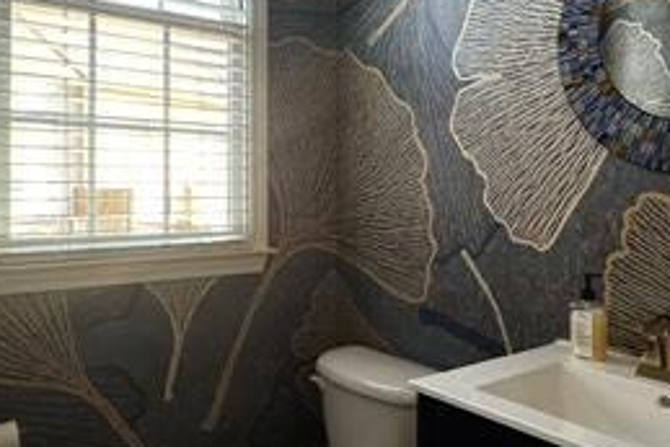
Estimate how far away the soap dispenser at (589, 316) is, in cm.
141.9
